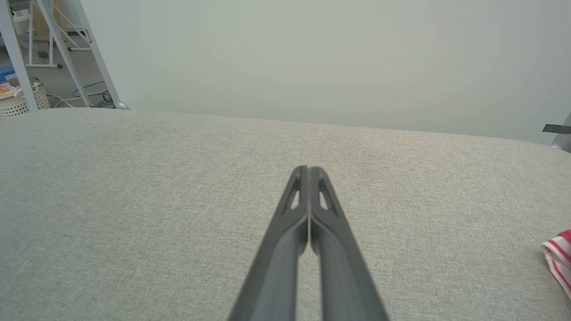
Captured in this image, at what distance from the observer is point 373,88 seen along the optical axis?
1.992 ft

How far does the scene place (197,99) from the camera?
75.4 cm

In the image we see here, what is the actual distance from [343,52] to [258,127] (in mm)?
282

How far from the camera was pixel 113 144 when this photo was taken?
1.331 ft

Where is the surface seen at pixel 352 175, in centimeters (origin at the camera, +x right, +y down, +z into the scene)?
(8.2, 1.9, 32.5)

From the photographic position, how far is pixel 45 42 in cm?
226.6

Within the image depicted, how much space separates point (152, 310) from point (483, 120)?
69.9 cm

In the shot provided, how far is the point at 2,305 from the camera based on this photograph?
0.226m

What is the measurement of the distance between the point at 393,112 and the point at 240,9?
41.9 centimetres

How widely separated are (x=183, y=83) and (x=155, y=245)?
22.66 inches

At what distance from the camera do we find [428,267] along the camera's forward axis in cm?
23.0

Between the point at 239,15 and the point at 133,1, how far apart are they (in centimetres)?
26.5

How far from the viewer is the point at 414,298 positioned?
212 millimetres

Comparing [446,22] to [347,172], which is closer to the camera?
[347,172]

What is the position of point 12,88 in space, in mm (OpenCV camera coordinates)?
(-1251, -331, 1229)

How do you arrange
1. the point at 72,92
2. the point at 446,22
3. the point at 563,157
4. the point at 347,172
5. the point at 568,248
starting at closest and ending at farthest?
the point at 568,248
the point at 347,172
the point at 563,157
the point at 446,22
the point at 72,92

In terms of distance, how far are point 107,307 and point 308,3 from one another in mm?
568

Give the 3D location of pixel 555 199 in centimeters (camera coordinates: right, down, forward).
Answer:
(31.1, 4.6, 28.9)

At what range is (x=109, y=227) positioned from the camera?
0.916 ft

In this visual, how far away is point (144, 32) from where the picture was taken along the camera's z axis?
2.191ft

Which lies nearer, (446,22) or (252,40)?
(446,22)

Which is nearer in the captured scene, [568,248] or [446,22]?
[568,248]

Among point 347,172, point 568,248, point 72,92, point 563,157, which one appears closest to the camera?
point 568,248
